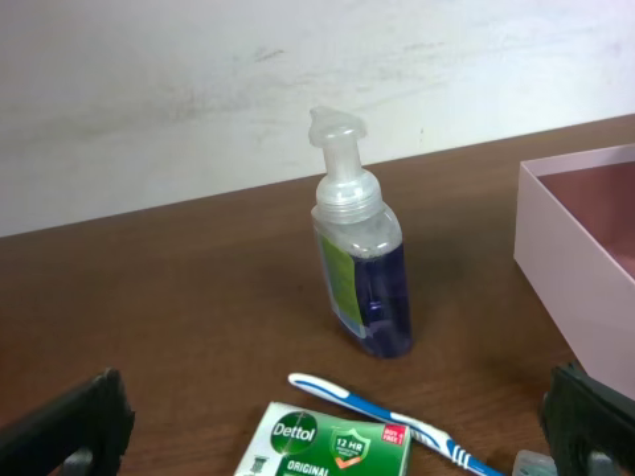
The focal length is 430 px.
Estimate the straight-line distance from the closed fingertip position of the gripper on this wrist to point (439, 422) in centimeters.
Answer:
20.0

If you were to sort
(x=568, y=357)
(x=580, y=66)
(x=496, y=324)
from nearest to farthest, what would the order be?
(x=568, y=357)
(x=496, y=324)
(x=580, y=66)

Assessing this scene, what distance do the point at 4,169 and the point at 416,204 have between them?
1.849 ft

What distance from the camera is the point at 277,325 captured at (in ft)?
1.222

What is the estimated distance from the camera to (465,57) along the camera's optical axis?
55.0 centimetres

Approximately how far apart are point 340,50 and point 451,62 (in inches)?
5.80

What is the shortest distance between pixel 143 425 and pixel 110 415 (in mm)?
256

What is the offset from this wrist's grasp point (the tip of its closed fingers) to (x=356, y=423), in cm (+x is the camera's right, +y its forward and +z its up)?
(1.8, 14.5, -7.0)

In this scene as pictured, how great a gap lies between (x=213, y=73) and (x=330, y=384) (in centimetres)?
43.0

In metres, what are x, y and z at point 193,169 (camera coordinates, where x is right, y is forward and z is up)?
(-0.175, 0.622, 0.097)

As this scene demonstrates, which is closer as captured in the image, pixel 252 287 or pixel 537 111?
pixel 252 287

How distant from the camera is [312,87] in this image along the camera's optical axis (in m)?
0.567

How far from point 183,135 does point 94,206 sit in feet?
0.591

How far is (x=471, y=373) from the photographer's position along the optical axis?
288 millimetres

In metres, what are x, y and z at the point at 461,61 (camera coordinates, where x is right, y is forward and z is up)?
(0.189, 0.553, 0.232)

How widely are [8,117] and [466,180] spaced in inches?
23.46

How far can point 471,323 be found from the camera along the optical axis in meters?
0.327

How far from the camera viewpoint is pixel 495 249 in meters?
0.398

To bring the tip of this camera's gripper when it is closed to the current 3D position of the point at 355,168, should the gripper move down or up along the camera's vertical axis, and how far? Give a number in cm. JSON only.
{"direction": "up", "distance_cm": 7.5}

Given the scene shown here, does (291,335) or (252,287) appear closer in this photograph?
(291,335)

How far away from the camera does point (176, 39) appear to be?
0.533 metres

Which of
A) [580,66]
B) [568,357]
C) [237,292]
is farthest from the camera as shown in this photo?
[580,66]

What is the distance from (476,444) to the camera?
245 millimetres

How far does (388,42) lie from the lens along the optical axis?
1.771 feet

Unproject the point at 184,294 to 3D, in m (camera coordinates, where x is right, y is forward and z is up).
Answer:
(-0.134, 0.443, -0.057)

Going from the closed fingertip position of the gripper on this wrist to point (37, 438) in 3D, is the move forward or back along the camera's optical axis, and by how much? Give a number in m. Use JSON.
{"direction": "back", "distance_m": 0.025}

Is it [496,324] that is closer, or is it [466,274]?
[496,324]
